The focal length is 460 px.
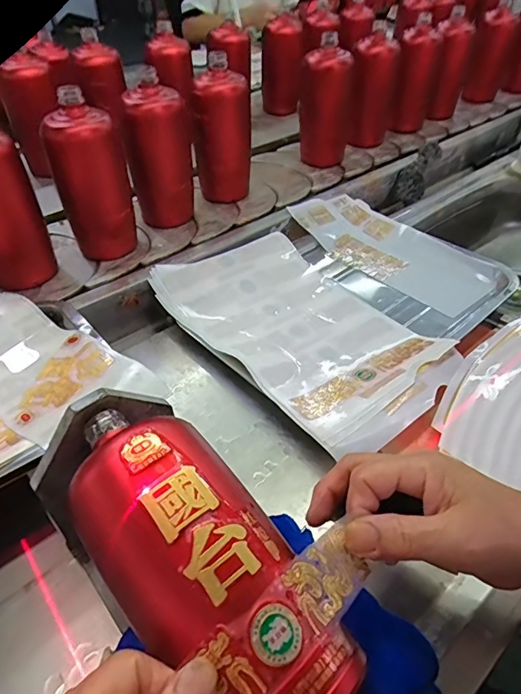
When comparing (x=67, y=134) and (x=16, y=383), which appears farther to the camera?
(x=67, y=134)

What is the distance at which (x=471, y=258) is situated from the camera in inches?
23.24

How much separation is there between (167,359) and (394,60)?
0.72 m

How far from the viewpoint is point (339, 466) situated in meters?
0.30

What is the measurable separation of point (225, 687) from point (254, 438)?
9.20 inches

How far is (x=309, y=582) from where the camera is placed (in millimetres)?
219

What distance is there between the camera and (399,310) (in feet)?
1.76

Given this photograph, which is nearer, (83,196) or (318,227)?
(83,196)

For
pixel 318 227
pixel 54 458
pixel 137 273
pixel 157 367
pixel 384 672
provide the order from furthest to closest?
1. pixel 318 227
2. pixel 137 273
3. pixel 157 367
4. pixel 54 458
5. pixel 384 672

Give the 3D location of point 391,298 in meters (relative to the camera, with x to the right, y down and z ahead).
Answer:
(0.159, -0.059, 0.558)

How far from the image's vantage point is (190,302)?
20.99 inches

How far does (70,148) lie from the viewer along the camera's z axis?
19.90 inches

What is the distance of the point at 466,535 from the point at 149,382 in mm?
252

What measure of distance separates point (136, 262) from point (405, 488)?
453 millimetres

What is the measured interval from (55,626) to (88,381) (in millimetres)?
177

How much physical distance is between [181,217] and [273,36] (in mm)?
553

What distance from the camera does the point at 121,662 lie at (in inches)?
7.38

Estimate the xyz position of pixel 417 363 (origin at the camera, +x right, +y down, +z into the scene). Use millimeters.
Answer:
(153, 16, 444)

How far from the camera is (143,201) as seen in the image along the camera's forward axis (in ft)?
2.12

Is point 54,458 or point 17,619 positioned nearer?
point 54,458

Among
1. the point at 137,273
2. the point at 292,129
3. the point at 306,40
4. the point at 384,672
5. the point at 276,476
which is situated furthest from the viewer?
the point at 306,40

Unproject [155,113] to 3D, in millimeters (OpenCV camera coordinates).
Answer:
(-129, -289, 566)

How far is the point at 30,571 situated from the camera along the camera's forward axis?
0.33 meters
